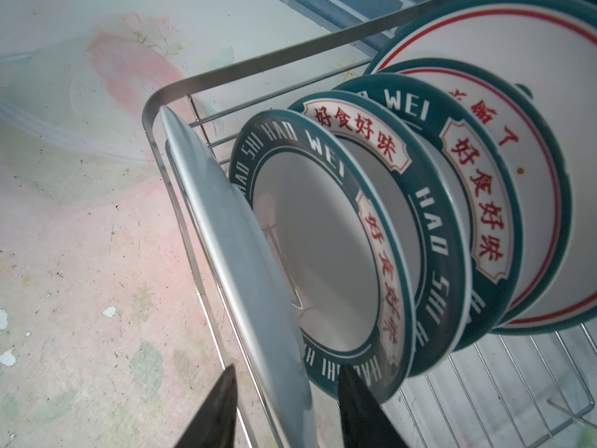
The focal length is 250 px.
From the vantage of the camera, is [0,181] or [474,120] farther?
[0,181]

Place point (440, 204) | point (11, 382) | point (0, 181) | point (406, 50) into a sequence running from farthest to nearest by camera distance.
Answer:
point (0, 181) > point (11, 382) > point (406, 50) > point (440, 204)

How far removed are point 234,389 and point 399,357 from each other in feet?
0.236

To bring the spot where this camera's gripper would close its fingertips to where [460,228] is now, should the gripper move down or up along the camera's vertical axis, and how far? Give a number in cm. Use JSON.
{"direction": "up", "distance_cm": 5.2}

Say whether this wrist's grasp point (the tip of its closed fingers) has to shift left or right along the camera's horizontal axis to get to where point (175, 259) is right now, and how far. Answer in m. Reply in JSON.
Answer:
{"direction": "left", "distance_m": 0.123}

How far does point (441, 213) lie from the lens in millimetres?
110

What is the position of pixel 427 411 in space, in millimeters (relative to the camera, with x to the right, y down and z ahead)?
(134, 184, 265)

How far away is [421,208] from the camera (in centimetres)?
11.7

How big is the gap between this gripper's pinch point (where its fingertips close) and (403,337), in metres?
0.054

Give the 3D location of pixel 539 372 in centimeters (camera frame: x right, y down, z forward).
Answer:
(27.2, 15.7, 29.4)

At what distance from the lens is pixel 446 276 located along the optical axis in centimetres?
11.3

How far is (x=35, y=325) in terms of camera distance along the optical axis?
225mm

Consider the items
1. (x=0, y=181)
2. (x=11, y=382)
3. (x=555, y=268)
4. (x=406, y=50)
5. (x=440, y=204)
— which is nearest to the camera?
(x=440, y=204)

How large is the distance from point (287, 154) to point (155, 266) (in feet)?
0.633

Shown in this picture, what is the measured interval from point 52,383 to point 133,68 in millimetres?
320

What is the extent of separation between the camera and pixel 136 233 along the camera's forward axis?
0.256m

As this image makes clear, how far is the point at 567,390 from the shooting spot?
0.965 feet

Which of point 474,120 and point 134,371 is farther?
point 134,371

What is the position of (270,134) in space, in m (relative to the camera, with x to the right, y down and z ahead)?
(-0.017, -0.049, 0.152)

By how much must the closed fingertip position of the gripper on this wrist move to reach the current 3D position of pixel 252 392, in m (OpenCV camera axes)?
(-0.040, 0.104, 0.152)

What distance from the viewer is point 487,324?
5.03 inches

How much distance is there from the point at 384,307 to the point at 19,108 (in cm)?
40.2

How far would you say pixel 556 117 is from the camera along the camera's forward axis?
13.3 cm

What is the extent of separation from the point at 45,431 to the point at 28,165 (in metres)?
0.245

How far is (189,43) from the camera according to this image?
1.014 feet

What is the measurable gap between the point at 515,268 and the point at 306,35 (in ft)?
1.118

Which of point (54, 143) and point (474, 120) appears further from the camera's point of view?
point (54, 143)
